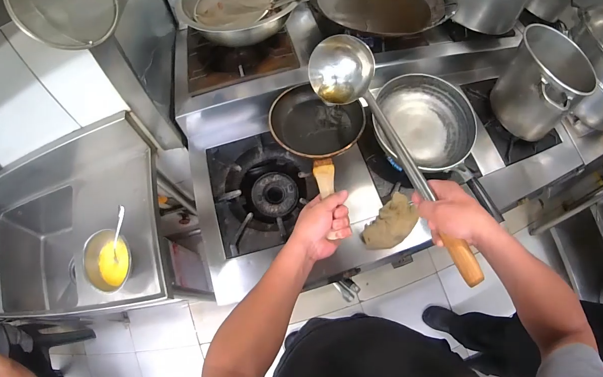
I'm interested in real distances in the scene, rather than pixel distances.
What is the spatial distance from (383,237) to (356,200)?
140 millimetres

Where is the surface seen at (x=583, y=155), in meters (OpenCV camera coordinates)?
(0.998, -0.091, 0.762)

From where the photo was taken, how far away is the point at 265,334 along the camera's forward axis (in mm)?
395

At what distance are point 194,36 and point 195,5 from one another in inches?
5.54

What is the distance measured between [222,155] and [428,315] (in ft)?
3.852

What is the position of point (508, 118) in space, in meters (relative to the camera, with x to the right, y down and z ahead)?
(0.625, -0.203, 0.772)

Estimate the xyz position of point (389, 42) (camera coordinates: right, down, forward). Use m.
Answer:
(0.266, -0.454, 0.862)

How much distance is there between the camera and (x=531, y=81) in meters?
0.605

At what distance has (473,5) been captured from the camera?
746 millimetres

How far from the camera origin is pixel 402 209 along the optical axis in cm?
70.3

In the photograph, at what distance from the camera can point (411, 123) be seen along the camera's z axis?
31.45 inches

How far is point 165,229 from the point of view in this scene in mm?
1199

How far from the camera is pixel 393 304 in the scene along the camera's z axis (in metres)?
1.362

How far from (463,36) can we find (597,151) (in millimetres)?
694

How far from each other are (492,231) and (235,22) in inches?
31.06

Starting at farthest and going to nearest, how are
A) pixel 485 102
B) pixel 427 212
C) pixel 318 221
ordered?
pixel 485 102, pixel 318 221, pixel 427 212

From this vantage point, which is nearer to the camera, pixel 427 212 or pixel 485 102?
pixel 427 212

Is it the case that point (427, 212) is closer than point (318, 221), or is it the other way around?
point (427, 212)

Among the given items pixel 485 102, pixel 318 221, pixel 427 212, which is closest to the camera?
pixel 427 212

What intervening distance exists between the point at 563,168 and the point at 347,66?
0.914m

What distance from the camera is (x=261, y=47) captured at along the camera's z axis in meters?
0.852

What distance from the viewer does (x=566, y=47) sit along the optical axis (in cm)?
61.1
